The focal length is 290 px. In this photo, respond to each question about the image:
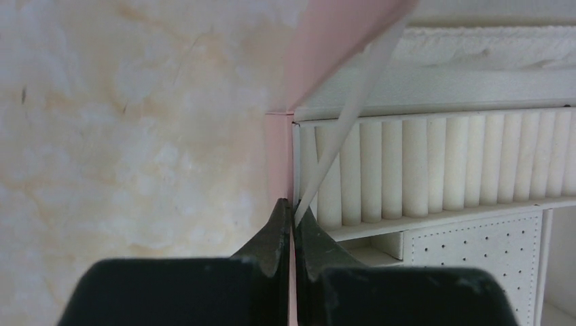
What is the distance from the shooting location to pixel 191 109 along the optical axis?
20.2 cm

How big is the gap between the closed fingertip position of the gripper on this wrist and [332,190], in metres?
0.081

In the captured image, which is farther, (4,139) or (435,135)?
(435,135)

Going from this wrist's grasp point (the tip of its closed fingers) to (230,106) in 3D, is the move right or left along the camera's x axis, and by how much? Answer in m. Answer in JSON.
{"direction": "left", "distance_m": 0.044}

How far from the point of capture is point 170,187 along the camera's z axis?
0.208 metres

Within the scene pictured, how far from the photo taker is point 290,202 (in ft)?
0.426

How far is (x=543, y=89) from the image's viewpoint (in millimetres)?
217

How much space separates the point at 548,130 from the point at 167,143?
306 mm

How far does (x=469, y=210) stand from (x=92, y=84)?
0.298 meters

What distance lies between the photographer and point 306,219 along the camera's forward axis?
0.108 meters

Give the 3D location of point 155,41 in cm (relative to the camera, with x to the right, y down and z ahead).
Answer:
(-8.9, -7.9, 18.9)

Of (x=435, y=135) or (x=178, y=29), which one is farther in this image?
(x=435, y=135)

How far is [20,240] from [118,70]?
5.10 inches

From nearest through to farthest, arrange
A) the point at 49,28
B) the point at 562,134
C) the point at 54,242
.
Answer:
the point at 49,28 < the point at 54,242 < the point at 562,134

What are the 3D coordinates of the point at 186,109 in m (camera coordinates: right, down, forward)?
(-0.073, -0.037, 0.201)

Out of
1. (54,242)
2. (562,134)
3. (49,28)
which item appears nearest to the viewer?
(49,28)

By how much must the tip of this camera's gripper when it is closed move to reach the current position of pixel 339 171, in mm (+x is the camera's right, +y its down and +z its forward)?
(36, -13, 75)

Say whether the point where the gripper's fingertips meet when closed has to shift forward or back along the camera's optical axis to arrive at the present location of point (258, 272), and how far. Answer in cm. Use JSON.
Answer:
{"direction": "back", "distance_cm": 11.4}

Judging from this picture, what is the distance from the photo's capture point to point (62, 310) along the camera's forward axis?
20.3cm

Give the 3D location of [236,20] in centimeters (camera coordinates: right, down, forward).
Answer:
(-3.8, -9.7, 19.8)

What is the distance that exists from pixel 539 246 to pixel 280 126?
261mm

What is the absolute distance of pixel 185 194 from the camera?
21.1 cm

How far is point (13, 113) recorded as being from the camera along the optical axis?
178mm

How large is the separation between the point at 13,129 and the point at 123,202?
0.076m

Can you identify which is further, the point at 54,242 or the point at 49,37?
the point at 54,242

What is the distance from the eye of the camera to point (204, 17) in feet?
0.633

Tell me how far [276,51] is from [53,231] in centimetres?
19.5
